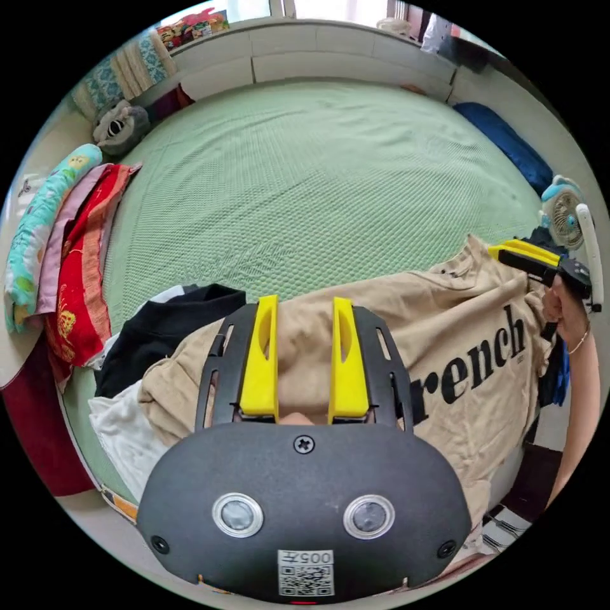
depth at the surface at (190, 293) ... 13.4 cm
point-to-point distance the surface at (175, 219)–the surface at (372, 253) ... 33.9 cm
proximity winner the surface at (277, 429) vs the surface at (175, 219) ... the surface at (277, 429)
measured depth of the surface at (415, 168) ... 24.8 cm
